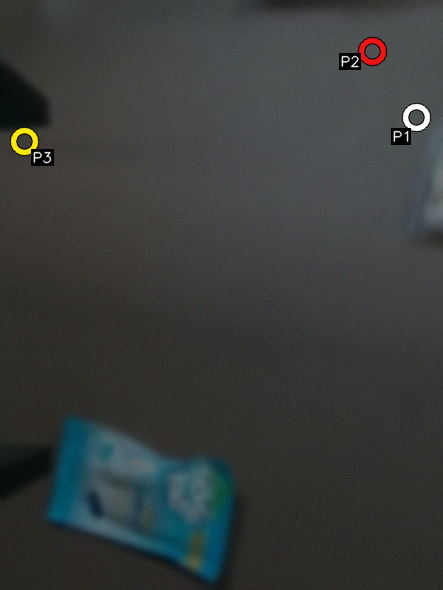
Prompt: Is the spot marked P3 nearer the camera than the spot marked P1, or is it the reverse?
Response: Should be the spot marked P1.

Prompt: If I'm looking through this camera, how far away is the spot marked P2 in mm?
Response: Roughly 504 millimetres.

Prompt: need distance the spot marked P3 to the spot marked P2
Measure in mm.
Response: My estimate is 389 millimetres.

